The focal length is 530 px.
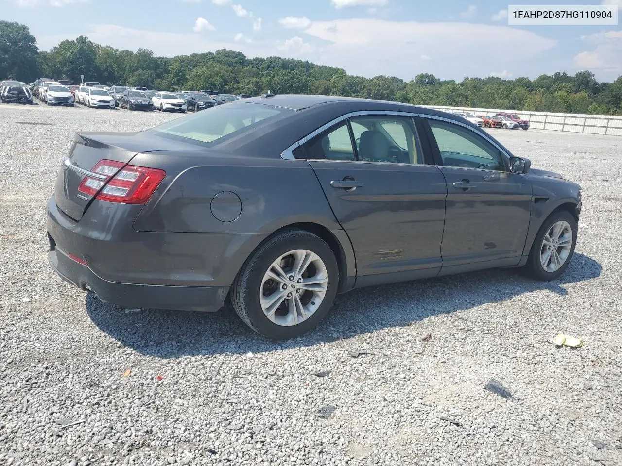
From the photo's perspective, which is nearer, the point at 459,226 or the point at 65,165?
the point at 65,165

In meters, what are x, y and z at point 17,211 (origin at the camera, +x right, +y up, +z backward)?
(-3.67, 0.27, -6.58)

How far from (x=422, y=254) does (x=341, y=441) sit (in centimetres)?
202

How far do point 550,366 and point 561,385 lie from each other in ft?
0.82

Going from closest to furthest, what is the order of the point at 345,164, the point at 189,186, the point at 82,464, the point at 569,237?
the point at 82,464 < the point at 189,186 < the point at 345,164 < the point at 569,237

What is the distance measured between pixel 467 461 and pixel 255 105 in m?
3.03

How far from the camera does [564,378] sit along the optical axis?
11.6 feet

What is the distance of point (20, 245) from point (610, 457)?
5258mm

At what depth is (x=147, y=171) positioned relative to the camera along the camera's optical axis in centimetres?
317

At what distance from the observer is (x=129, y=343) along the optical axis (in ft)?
11.5

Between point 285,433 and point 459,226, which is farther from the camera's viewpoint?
point 459,226

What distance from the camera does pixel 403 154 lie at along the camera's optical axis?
4.34m

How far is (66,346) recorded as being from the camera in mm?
3404

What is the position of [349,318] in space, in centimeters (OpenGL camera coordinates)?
(31, -68, -421)

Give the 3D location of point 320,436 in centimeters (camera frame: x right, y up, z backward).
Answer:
(5, -106, -273)

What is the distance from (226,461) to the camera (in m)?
2.49

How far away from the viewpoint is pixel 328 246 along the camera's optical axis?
376cm

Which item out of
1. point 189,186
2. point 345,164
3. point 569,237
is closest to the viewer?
point 189,186

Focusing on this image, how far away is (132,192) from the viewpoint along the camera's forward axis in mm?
3141

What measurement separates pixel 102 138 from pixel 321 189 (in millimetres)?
1545

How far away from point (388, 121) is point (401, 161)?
0.36 metres

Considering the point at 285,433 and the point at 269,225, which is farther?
the point at 269,225

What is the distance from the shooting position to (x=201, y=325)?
3865 mm
